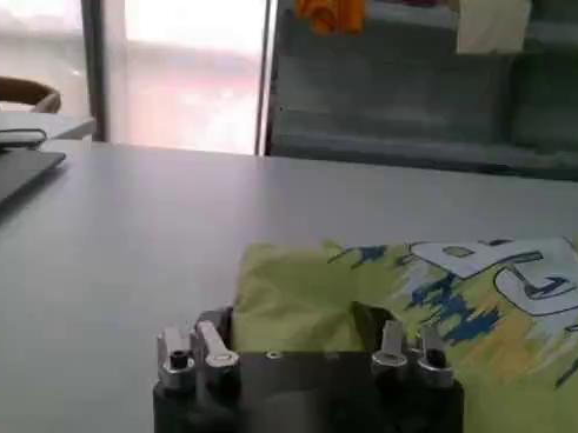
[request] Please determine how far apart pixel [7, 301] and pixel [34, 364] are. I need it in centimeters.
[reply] 6.1 cm.
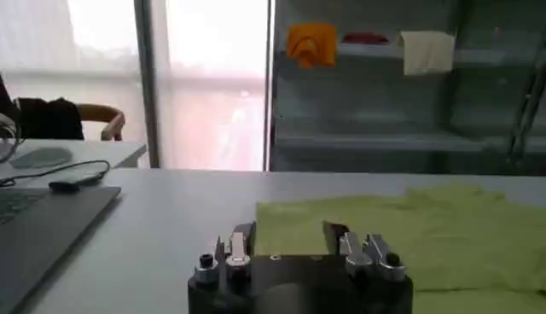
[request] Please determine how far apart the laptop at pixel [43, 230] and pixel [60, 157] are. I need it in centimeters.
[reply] 32.6 cm.
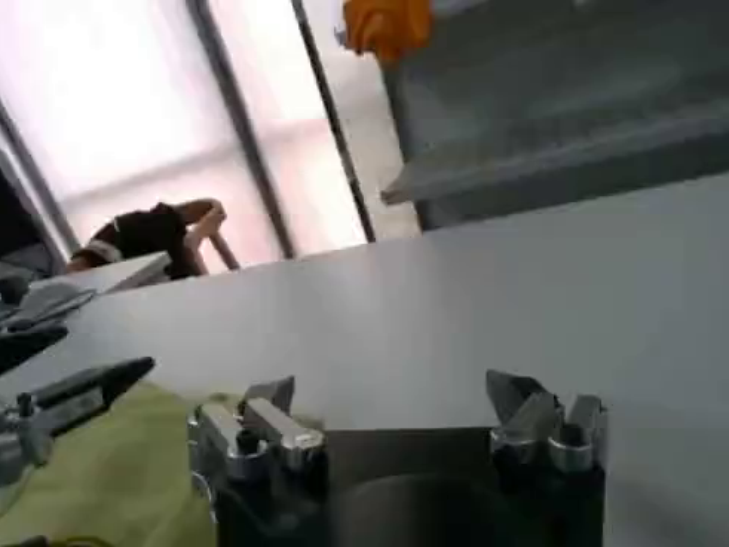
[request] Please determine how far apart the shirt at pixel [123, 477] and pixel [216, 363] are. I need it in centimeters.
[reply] 14.2 cm.
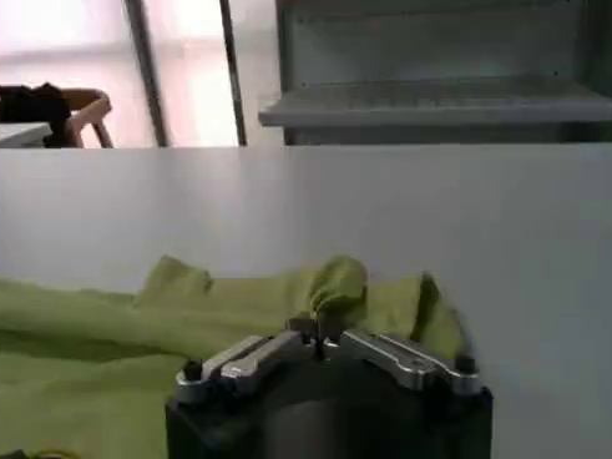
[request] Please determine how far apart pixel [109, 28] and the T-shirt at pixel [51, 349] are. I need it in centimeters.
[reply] 194.1 cm.
